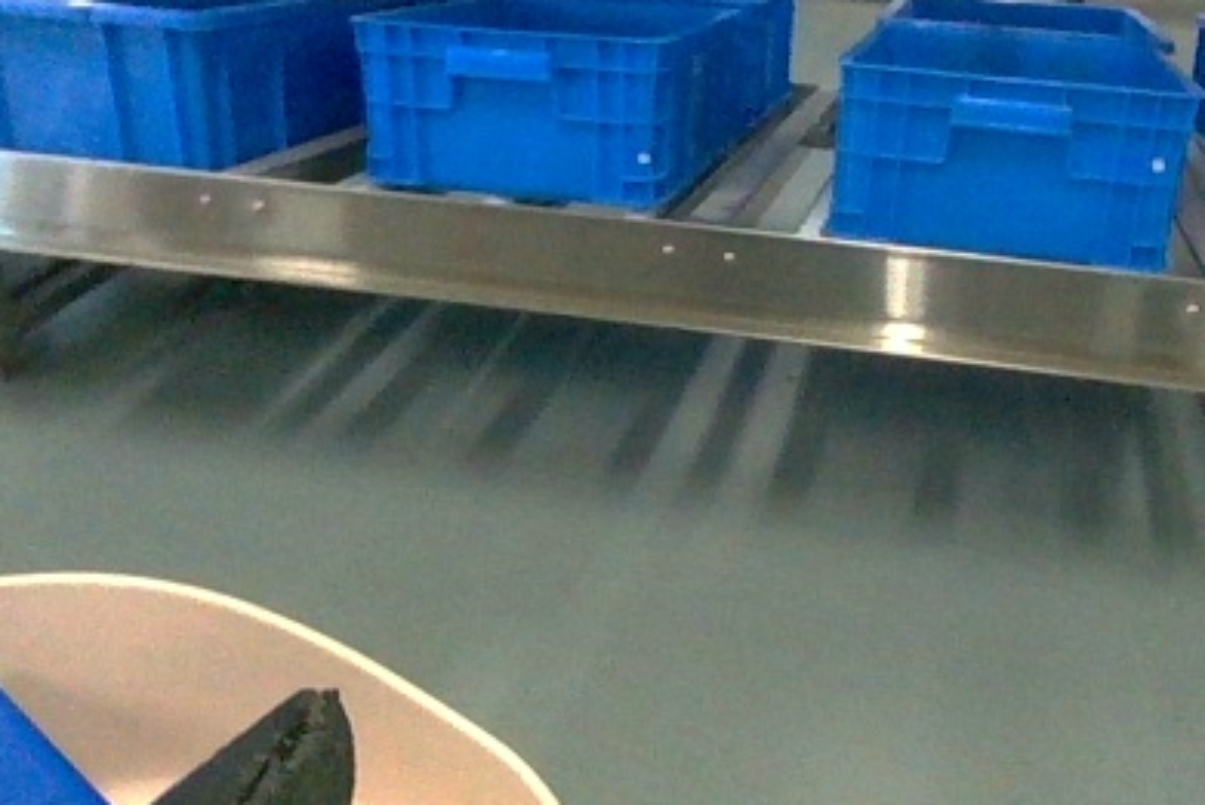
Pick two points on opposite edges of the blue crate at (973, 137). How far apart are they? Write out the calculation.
Actual span ≈ 31.0 cm
Endpoints: (842, 123), (1185, 160)
Span in the image = √((1185 - 842)² + (160 - 123)²) = 345 px
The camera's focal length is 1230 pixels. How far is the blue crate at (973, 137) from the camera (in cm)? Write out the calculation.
Depth = focal length × actual span / span in the image = 1230 × 31.0 / 345 = 110.5 cm
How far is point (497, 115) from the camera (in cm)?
124.1
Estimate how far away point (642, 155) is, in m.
1.23
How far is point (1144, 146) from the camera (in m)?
1.09
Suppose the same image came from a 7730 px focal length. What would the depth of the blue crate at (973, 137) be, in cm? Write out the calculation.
Depth = focal length × actual span / span in the image = 7730 × 31.0 / 345 = 694.6 cm
